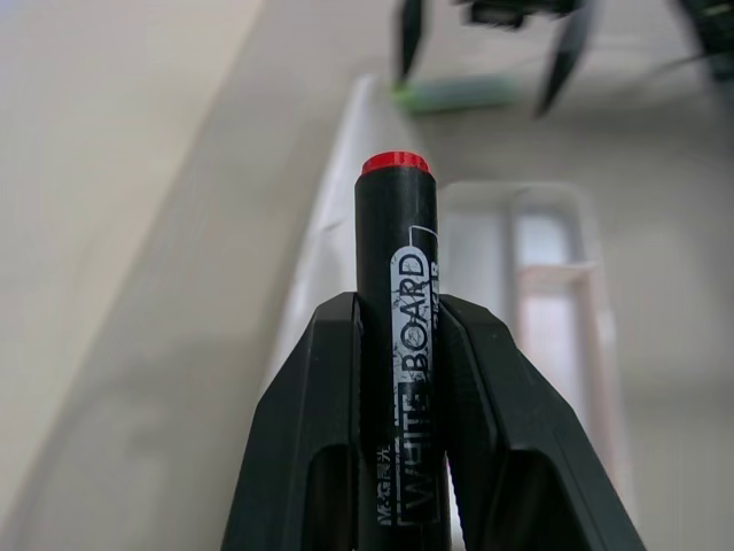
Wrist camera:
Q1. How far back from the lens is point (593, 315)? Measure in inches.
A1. Close to 9.0 in.

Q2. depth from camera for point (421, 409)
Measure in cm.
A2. Approximately 8.0 cm.

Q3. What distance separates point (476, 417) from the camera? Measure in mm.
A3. It's about 65 mm away.

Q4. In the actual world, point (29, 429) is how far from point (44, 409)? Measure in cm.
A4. They're about 1.3 cm apart.

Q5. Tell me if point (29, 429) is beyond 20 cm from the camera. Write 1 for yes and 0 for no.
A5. 1

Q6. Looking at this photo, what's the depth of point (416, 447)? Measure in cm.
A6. Roughly 7.8 cm from the viewpoint.

